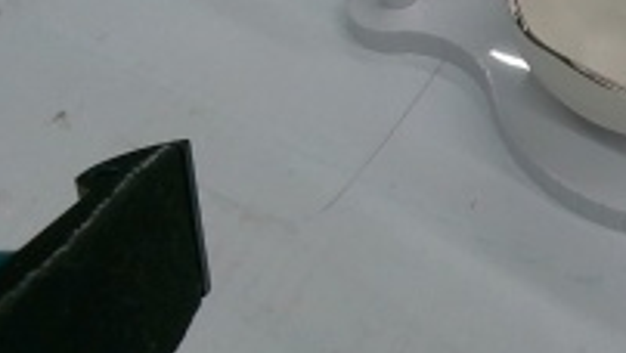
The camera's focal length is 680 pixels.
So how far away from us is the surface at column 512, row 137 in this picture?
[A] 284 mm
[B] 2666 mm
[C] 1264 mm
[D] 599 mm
[A]
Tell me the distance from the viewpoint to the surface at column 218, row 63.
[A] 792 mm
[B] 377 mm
[B]
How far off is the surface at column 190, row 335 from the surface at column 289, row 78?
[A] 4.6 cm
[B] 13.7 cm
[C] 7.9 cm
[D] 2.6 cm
[B]
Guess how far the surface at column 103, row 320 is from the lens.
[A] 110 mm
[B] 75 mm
[B]
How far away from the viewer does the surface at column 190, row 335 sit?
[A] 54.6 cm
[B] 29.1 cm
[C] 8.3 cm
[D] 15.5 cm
[B]
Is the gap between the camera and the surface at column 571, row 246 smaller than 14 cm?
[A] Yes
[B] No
[B]
